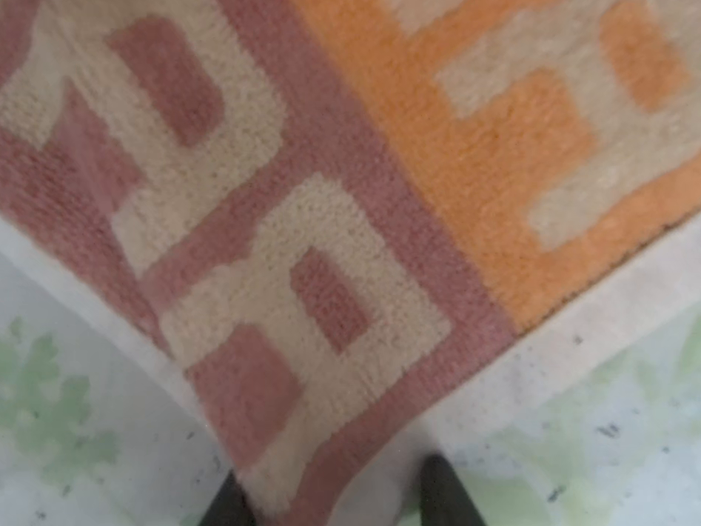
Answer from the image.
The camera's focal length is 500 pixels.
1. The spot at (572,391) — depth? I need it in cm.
9.6 cm
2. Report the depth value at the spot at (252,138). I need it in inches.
2.9 in
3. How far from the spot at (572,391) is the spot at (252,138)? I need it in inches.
2.8 in
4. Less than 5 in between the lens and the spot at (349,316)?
yes
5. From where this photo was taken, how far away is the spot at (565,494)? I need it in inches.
4.1 in
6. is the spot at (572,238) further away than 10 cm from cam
no
